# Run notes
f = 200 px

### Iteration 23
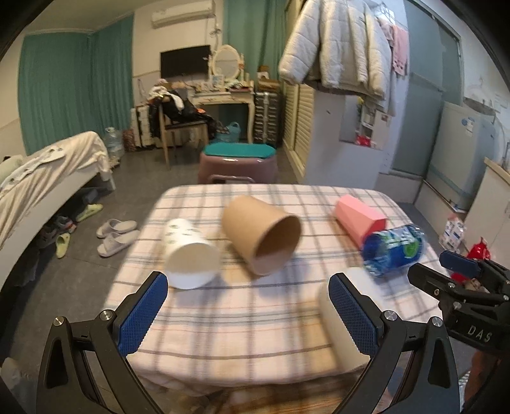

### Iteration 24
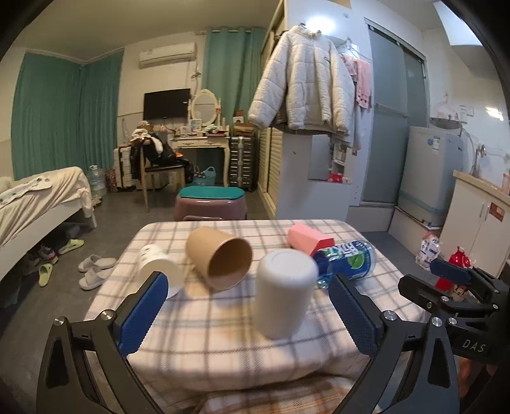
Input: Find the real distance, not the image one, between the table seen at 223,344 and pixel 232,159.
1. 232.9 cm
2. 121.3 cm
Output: 1
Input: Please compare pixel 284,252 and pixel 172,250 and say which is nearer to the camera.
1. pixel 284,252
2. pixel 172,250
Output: 1
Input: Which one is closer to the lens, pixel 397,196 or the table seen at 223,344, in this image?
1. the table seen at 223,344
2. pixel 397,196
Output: 1
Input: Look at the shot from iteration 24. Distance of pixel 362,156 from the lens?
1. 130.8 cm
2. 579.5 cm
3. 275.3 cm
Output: 1
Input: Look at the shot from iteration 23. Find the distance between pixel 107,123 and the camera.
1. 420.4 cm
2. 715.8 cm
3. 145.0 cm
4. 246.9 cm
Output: 4
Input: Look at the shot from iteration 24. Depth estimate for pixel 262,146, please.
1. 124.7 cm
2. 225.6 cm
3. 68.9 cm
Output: 2
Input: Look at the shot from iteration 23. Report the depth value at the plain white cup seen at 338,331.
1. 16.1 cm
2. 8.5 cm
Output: 1
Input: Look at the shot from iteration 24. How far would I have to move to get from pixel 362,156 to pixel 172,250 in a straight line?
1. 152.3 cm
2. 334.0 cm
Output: 1
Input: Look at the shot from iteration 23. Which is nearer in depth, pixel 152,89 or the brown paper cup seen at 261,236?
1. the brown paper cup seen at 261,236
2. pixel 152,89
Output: 1
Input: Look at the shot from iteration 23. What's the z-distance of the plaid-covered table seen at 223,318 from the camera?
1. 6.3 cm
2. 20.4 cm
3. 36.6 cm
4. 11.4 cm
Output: 2
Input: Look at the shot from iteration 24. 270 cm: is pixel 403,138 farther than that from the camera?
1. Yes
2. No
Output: 2
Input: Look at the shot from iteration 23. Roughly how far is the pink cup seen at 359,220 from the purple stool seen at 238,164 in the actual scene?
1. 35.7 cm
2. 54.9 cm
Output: 2
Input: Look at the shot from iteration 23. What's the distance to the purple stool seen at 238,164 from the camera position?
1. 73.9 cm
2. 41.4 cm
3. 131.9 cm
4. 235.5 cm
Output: 1
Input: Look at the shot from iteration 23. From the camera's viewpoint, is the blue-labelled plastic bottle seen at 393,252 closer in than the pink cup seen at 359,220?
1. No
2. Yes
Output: 2
